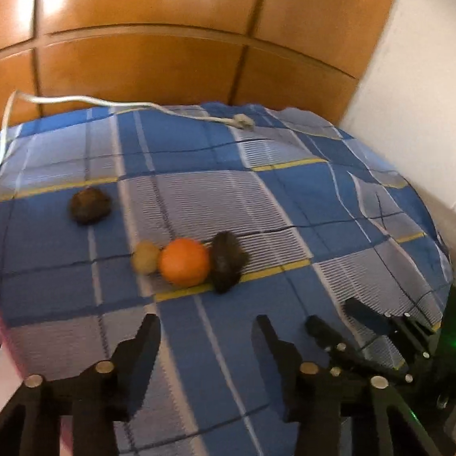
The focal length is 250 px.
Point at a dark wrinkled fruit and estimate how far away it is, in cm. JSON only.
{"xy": [226, 261], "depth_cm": 18.3}
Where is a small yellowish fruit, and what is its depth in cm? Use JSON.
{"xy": [146, 257], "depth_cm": 19.4}
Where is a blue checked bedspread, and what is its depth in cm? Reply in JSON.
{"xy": [247, 201], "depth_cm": 28.7}
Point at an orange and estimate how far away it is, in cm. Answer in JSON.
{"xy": [184, 263], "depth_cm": 18.0}
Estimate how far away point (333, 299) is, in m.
0.224
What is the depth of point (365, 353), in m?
0.187
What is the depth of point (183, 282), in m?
0.187
